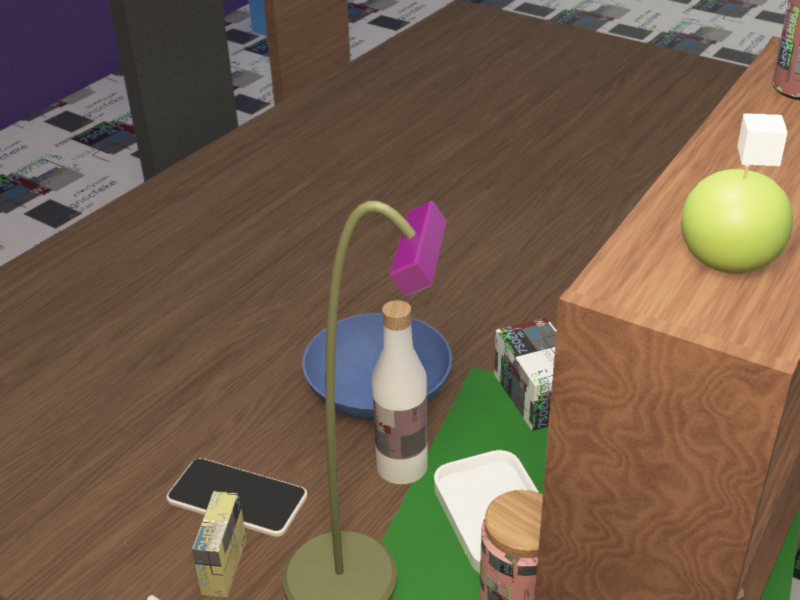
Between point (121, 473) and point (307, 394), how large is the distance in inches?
9.77

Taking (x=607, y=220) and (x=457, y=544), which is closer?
(x=457, y=544)

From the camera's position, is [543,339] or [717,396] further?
[543,339]

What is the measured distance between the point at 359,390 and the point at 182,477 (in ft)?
0.821

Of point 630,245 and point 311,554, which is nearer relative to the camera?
point 630,245

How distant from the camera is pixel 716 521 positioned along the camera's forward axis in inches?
29.31

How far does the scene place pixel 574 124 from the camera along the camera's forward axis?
6.268ft

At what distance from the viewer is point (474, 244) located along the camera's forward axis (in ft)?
5.279

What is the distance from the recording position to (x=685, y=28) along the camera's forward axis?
12.591 feet

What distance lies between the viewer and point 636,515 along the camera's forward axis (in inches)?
30.88

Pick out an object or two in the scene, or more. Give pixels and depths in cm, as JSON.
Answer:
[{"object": "phone", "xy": [255, 491], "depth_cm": 120.4}, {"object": "jar", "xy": [510, 546], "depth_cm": 95.4}]

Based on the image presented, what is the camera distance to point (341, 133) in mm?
1905

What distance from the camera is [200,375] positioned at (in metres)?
1.381

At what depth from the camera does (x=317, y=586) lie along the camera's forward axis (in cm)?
108.2

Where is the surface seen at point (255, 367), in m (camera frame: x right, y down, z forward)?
(-0.190, 0.089, 1.391)

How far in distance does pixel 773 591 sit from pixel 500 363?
1.374 feet

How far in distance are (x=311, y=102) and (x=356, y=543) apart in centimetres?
109.4

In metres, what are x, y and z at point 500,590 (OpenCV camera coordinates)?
(0.094, 0.273, 0.991)
